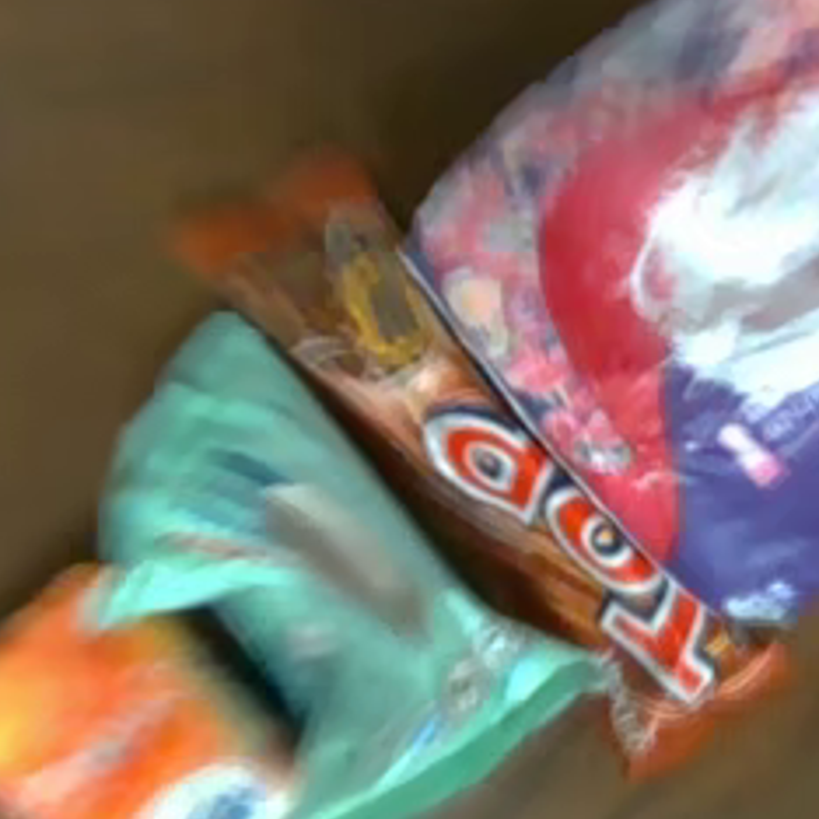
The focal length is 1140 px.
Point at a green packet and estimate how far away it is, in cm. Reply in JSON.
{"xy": [260, 533], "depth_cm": 24.6}
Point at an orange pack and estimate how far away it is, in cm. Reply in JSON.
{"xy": [89, 729], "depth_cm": 24.4}
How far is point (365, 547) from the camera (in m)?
0.249
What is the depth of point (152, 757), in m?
0.246
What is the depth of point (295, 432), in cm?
25.4
